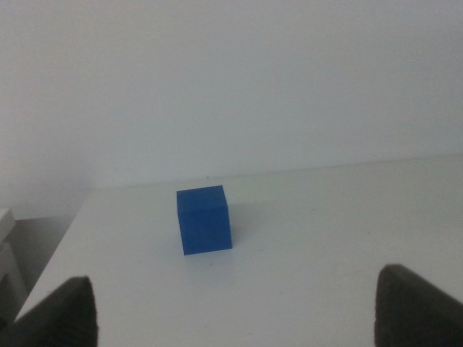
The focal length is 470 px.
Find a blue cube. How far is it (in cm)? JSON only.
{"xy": [204, 217], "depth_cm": 46.9}
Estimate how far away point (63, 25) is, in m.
0.574
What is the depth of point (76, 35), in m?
0.580
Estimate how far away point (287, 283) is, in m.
0.428
